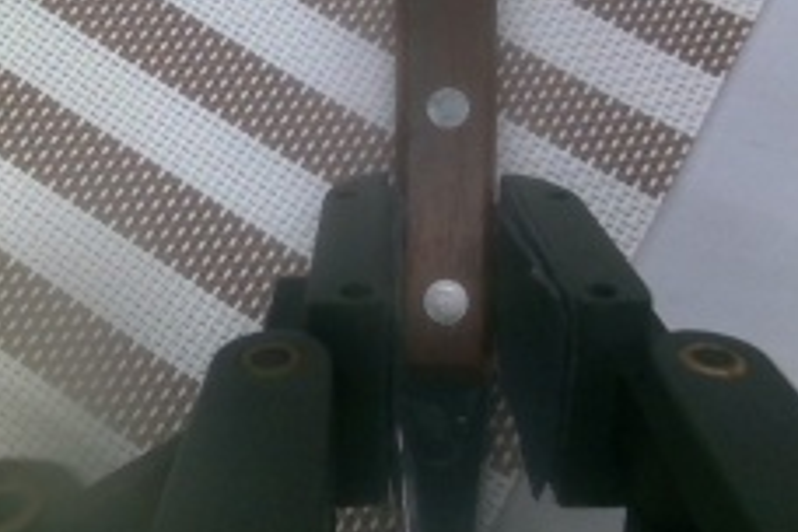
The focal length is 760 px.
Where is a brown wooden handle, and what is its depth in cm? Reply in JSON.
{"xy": [432, 145], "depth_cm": 9.0}
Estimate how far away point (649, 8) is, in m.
0.118
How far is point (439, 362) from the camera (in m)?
0.085
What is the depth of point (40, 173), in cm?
11.1
